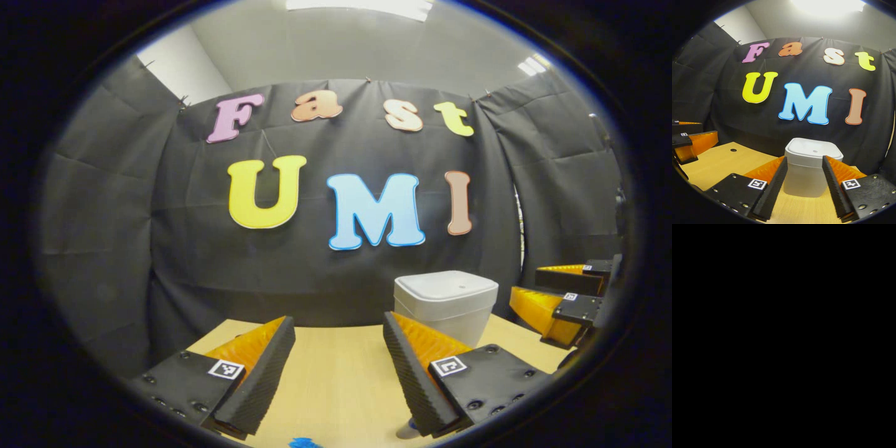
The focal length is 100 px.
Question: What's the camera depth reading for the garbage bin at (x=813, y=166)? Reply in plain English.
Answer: Estimated at 23.7 cm.

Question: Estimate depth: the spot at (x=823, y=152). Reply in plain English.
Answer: It's about 28.9 cm away.

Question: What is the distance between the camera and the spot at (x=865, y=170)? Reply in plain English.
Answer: Depth: 48.0 cm.

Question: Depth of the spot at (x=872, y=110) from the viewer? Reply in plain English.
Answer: Estimated at 53.2 cm.

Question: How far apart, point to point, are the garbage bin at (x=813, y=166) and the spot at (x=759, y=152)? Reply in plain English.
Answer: Around 62.1 cm, point to point.

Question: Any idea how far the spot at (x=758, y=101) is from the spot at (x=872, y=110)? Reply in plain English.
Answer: About 88.1 cm, straight-line.

